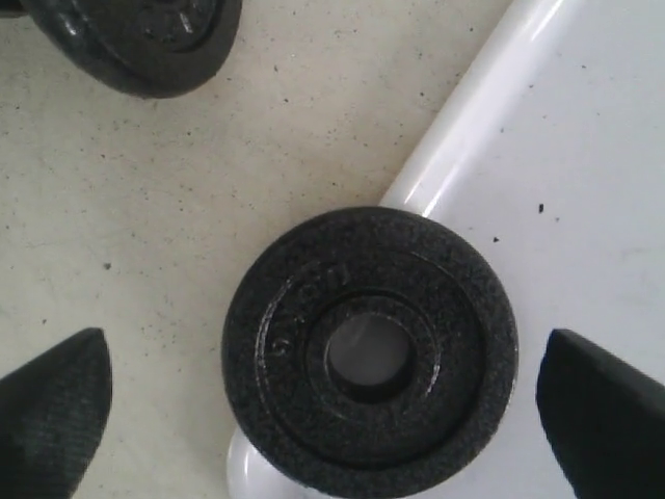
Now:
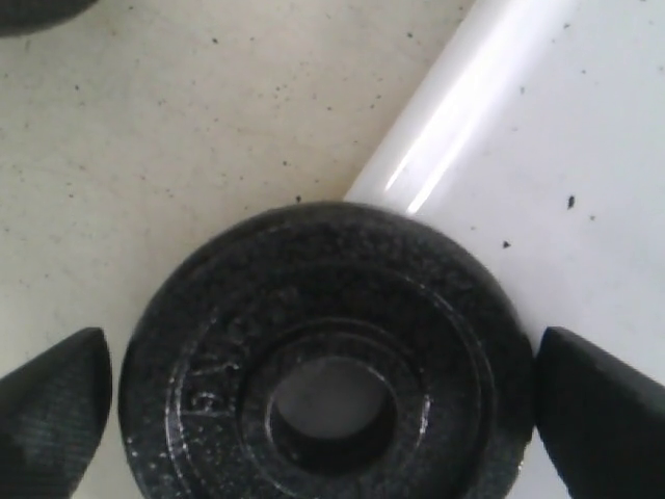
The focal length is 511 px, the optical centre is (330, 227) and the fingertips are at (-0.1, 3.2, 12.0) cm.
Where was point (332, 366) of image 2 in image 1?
[371, 323]
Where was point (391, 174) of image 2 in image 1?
[410, 189]
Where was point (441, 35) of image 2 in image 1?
[443, 94]
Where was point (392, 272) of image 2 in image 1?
[412, 253]
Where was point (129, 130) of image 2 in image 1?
[224, 162]
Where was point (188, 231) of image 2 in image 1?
[264, 234]
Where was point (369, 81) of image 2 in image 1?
[393, 126]
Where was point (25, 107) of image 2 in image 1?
[151, 147]
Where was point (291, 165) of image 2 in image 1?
[338, 185]
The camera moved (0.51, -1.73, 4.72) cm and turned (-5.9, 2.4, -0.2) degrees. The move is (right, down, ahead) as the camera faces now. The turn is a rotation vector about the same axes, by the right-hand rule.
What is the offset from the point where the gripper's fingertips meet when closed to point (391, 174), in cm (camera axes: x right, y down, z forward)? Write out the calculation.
Same point in image 1: (410, 189)
Lens distortion: small
Without the rotation = (410, 189) rotated by (5.9, -2.4, 0.2) degrees = (389, 136)
Shift in y = 136 − 174 = -38 px
Pixels from centre = 136 − 227 = -91 px
Depth = (focal length × move down − pixels from centre × move ahead) / shift = (511 × (-1.73) − (-91) × 4.72) / (-38) = (-884.03 − (-429.52)) / (-38) = -454.51 / (-38) = 12.0 cm
Right of the camera = (x − centre x) × depth / focal length = (391 − 330) × 12.0 / 511 = 1.4 cm
Down from the camera = (y − centre y) × depth / focal length = (174 − 227) × 12.0 / 511 = -1.2 cm
From the fingertips = (right, down, depth) − fingertips = (1.4, -1.2, 12.0) − (-0.1, 3.2, 12.0) = (1.5, -4.4, 0.0) cm
Between the fingers? no
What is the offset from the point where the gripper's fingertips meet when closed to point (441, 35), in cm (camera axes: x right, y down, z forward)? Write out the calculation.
Same point in image 1: (443, 94)
Lens distortion: small
Without the rotation = (443, 94) rotated by (5.9, -2.4, 0.2) degrees = (425, 38)
Shift in x = 425 − 441 = -16 px
Pixels from centre = 425 − 330 = 95 px
Depth = (focal length × move right − pixels from centre × move ahead) / shift = (511 × 0.51 − 95 × 4.72) / (-16) = (260.61 − 448.4) / (-16) = -187.79 / (-16) = 11.7 cm
Right of the camera = (x − centre x) × depth / focal length = (441 − 330) × 11.7 / 511 = 2.5 cm
Down from the camera = (y − centre y) × depth / focal length = (35 − 227) × 11.7 / 511 = -4.4 cm
From the fingertips = (right, down, depth) − fingertips = (2.5, -4.4, 11.7) − (-0.1, 3.2, 12.0) = (2.6, -7.6, -0.3) cm
Between the fingers? no
